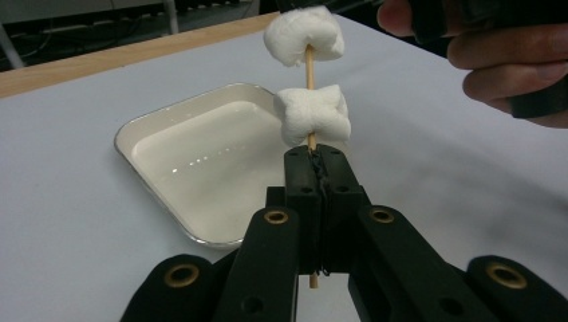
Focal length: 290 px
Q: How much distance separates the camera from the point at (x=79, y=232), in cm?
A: 18.9 cm
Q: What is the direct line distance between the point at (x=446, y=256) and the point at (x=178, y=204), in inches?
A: 7.7 in
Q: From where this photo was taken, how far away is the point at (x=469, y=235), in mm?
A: 219 mm
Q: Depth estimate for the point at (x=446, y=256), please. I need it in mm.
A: 204 mm
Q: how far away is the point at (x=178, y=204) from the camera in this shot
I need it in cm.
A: 21.0 cm
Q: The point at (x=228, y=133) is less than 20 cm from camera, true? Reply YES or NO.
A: NO
